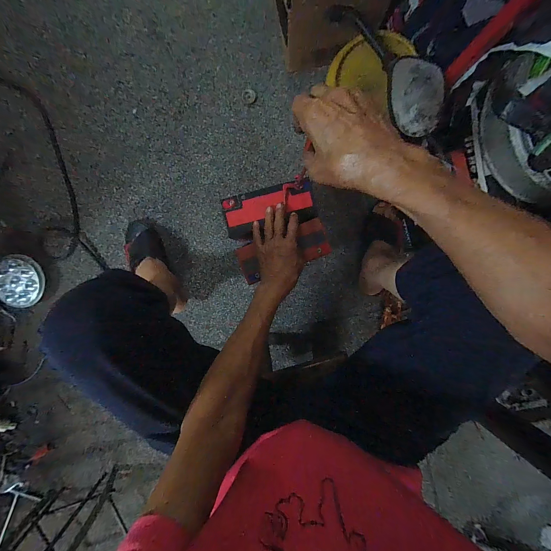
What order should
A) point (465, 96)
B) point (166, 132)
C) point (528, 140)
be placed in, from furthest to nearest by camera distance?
point (166, 132)
point (465, 96)
point (528, 140)

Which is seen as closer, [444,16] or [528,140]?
[528,140]

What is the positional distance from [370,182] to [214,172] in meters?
0.53

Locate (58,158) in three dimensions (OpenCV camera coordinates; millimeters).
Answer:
(-550, -297, 630)

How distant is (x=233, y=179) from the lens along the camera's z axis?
640 millimetres

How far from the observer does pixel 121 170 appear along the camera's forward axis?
0.64 m

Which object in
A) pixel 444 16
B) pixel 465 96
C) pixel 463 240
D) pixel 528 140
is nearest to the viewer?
pixel 463 240

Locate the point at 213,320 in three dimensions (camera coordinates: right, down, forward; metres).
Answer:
(-0.166, 0.120, 0.665)

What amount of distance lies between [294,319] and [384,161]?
0.52 meters

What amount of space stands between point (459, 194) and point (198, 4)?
2.600 feet

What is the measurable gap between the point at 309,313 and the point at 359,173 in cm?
49.7

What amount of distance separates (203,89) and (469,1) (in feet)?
1.76

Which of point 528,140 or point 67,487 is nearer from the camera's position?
point 528,140

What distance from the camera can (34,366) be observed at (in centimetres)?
68.3

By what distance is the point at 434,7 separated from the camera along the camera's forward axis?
388 mm

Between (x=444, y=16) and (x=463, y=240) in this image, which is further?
(x=444, y=16)

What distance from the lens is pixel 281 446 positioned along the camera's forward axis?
315 mm

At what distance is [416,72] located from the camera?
425 mm

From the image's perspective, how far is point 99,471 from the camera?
2.264ft

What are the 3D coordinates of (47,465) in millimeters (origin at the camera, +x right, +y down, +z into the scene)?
(-644, 535, 699)

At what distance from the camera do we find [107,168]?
640 millimetres

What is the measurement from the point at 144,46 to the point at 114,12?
0.328 ft

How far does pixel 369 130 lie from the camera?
7.93 inches
